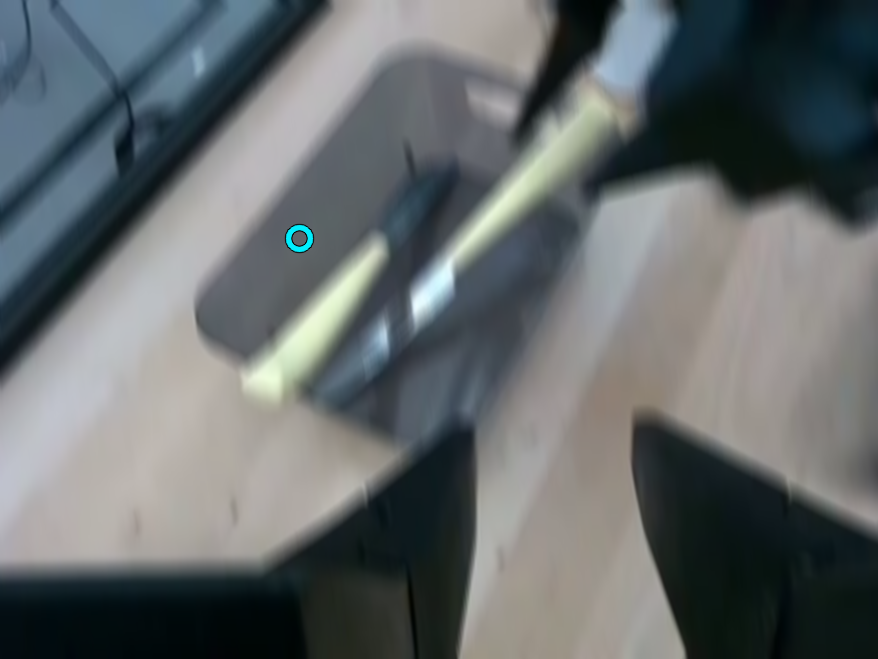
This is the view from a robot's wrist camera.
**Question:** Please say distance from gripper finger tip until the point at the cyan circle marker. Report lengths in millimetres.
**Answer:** 229 mm

